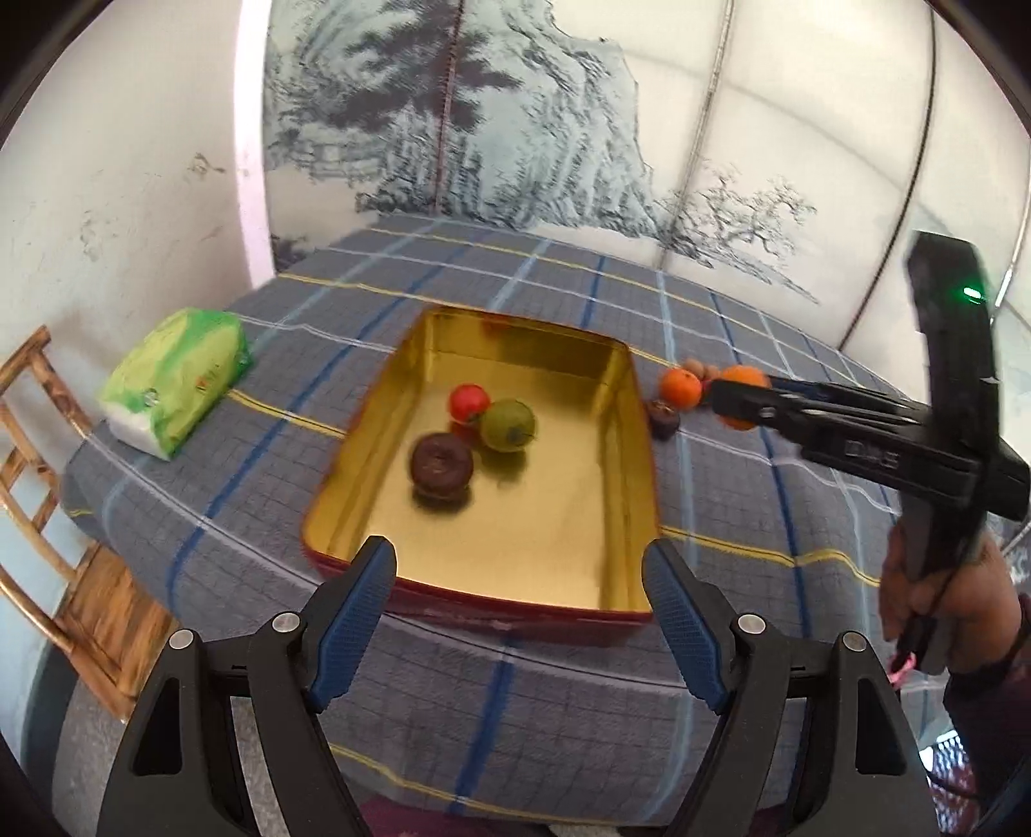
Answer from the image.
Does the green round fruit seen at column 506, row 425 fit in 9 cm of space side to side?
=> Yes.
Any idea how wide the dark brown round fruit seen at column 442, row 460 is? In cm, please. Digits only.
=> 3.9
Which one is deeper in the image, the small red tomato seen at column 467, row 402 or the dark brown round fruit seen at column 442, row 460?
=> small red tomato
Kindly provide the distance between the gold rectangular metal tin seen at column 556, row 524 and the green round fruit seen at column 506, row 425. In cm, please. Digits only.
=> 7.2
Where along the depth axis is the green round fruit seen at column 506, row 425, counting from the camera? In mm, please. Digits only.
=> 259
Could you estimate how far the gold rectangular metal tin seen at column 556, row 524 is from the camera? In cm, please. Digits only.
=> 24.8
